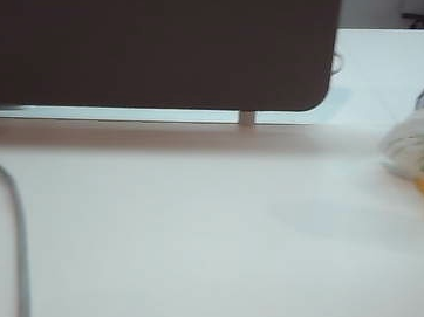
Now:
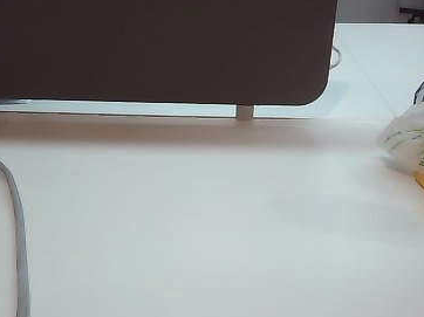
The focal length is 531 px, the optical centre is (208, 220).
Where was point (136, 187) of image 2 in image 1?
[137, 193]
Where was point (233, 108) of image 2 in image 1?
[235, 114]
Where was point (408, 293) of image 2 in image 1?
[408, 299]
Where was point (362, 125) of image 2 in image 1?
[363, 131]
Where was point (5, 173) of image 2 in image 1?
[7, 178]
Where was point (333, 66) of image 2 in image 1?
[334, 72]
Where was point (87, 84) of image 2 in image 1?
[89, 90]
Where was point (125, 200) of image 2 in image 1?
[127, 206]
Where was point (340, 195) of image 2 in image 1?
[341, 202]
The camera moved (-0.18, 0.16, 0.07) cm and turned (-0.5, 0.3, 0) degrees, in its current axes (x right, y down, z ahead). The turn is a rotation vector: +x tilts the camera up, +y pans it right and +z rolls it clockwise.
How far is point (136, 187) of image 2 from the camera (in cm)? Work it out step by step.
In image 1: (137, 193)
Lens distortion: small
Without the rotation = (137, 193) rotated by (0.5, -0.3, 0) degrees = (134, 188)
Shift in x = 134 - 136 = -2 px, too small to triangulate
Depth ≈ 52.5 cm
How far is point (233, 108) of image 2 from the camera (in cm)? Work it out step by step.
In image 1: (235, 114)
Lens distortion: small
Without the rotation = (235, 114) rotated by (0.5, -0.3, 0) degrees = (232, 109)
Shift in x = 232 - 233 = -1 px, too small to triangulate
Depth ≈ 73.4 cm
